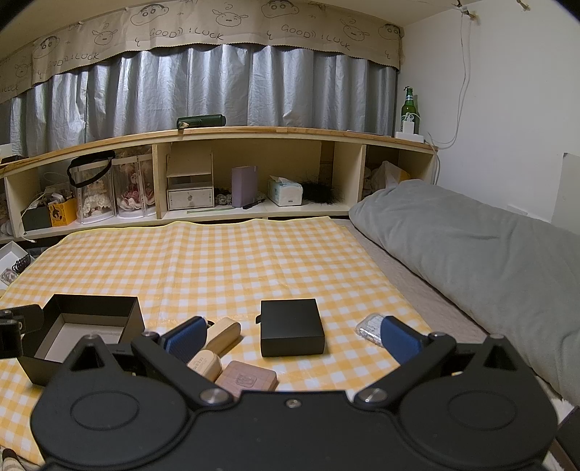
If the robot picked up the closed black box at <292, 328>, it would carry it to the grey pillow at <471, 250> by moving it to the right in the frame.
Relative to the rounded block at <225, 333>, the grey pillow at <471, 250> is on the right in the image.
Vertical direction in the photo, the grey pillow at <471, 250> to the closed black box at <292, 328>: down.
